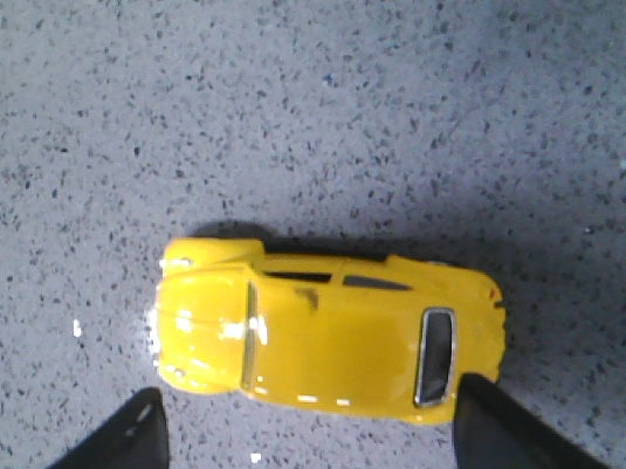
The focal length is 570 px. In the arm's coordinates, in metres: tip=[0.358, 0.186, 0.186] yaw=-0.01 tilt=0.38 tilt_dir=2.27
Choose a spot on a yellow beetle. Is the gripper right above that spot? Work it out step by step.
Yellow beetle: pixel (346, 336)
Where the gripper would land: (353, 376)
Gap right in the image ≈ -0.002 m
Gap up in the image ≈ 0.011 m
Image right, in the arm's axes = (cos(yaw), sin(yaw)) = (cos(-0.01), sin(-0.01)) = (1.000, -0.010)
Image up, in the arm's axes = (-sin(yaw), cos(yaw)) = (0.010, 1.000)
Move = gap right * image right + gap up * image up = -0.002 * (1.000, -0.010) + 0.011 * (0.010, 1.000) = (-0.002, 0.011) m
Target = tip + move = (0.358, 0.186) + (-0.002, 0.011) = (0.356, 0.197) m
Length of the move = sqrt((-0.002)^2 + 0.011^2) = 0.011 m
Lined up (within 0.02 m)? 0.011 < 0.02, so yes
